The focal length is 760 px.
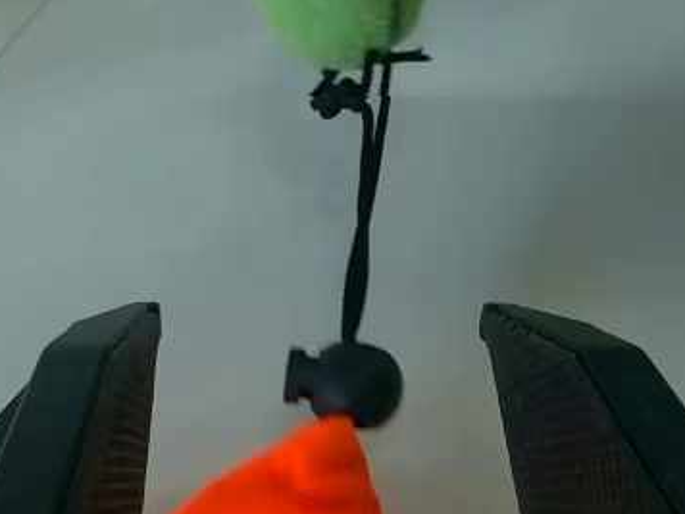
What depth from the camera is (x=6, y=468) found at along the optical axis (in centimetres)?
6.2

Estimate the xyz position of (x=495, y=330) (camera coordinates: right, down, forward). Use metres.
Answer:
(0.020, 0.010, 0.105)

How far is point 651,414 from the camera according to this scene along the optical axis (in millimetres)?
72

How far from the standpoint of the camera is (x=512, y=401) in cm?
9.8

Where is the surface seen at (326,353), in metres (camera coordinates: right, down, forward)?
(-0.004, 0.020, 0.157)

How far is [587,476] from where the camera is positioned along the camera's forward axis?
76mm

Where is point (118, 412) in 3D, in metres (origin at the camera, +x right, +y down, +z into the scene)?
(-0.023, 0.016, 0.074)

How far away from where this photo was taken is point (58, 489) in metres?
0.060

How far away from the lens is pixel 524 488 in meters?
0.093

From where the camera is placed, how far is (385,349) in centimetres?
16.7

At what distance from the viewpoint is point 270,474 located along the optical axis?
0.135 metres

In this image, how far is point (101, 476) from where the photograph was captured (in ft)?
0.219
